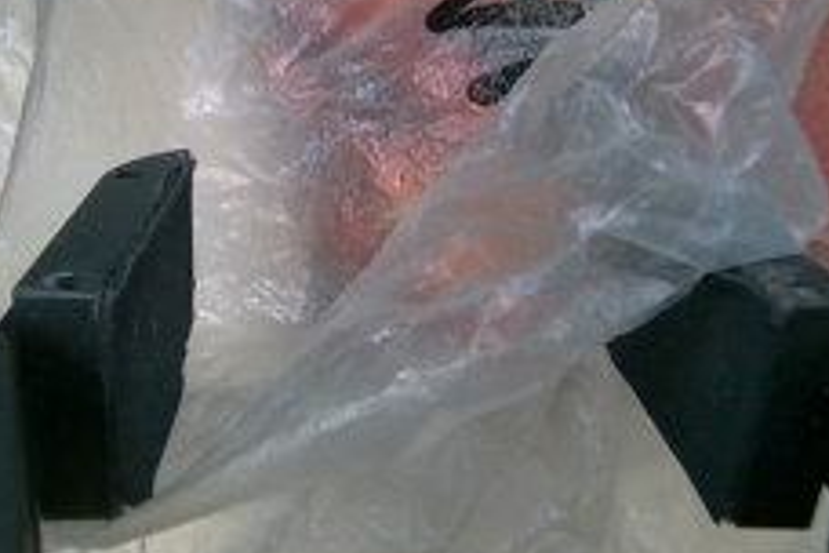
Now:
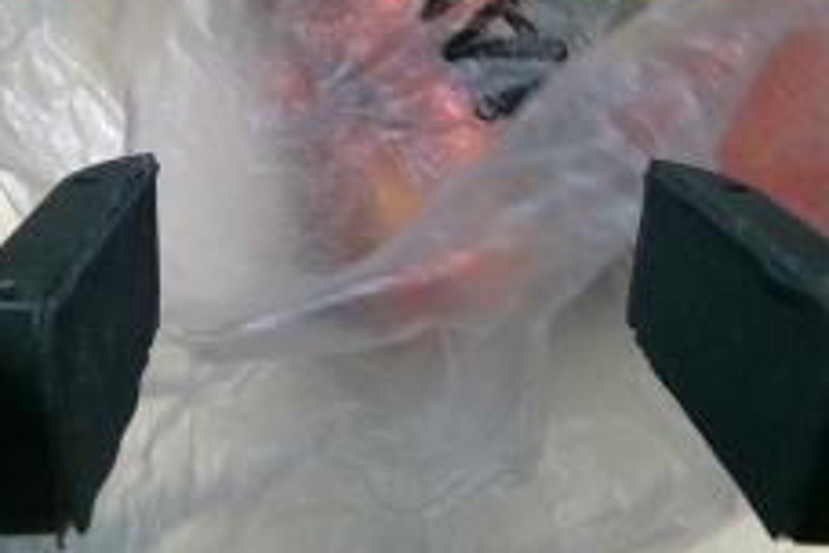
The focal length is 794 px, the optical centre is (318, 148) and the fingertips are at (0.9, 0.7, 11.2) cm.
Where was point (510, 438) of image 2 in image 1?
[566, 478]
